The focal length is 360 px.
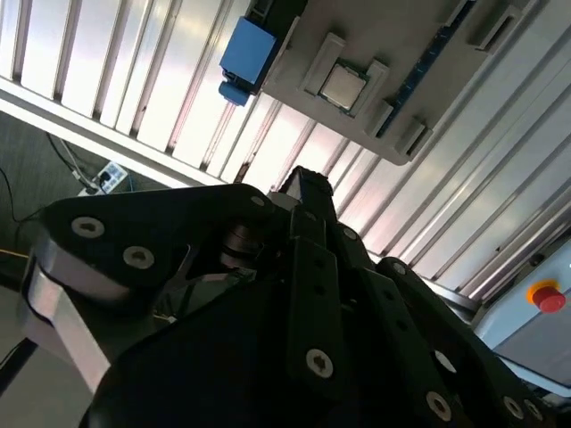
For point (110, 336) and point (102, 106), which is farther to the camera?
point (102, 106)

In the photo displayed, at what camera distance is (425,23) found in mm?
305

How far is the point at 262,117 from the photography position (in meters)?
0.360

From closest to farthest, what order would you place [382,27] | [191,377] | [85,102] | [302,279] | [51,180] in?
1. [191,377]
2. [302,279]
3. [382,27]
4. [85,102]
5. [51,180]

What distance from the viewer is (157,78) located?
344 mm

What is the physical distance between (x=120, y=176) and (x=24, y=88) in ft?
3.340

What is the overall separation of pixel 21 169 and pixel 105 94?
127.3cm

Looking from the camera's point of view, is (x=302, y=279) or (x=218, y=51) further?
(x=218, y=51)

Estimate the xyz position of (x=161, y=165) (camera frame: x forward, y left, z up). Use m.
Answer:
(0.395, 0.136, 0.053)

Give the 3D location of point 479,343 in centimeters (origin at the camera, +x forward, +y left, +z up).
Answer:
(9.7, -5.4, -3.6)

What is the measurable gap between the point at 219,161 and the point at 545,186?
1.178ft

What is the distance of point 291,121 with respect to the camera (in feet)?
1.182

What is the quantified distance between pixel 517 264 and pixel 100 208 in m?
0.492

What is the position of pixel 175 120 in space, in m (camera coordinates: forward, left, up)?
(0.363, 0.112, 0.094)

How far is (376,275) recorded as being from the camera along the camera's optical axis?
4.01 inches

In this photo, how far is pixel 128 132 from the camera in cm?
37.1

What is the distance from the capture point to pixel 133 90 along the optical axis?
0.351m

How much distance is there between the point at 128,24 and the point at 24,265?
1636mm

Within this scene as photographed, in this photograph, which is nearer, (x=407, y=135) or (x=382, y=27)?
(x=382, y=27)

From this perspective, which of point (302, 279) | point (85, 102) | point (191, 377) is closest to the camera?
point (191, 377)

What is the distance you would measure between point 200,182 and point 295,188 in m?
0.265

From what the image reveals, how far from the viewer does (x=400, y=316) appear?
0.088m

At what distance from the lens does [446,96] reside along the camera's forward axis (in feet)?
1.101
